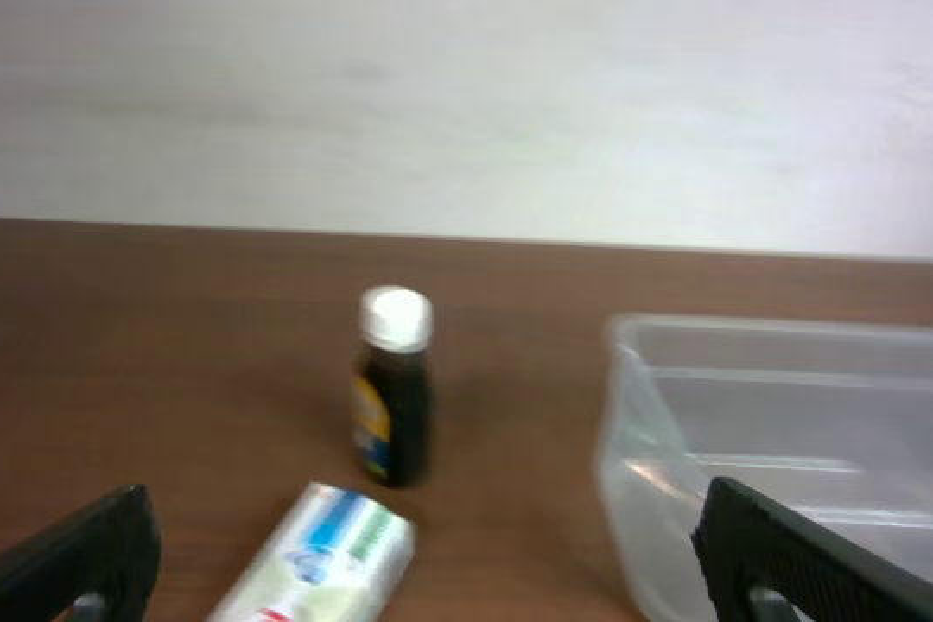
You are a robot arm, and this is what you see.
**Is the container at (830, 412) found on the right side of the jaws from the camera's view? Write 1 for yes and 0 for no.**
1

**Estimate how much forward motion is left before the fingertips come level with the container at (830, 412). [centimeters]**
20

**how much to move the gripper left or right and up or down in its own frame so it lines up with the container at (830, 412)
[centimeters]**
right: 23, then down: 12

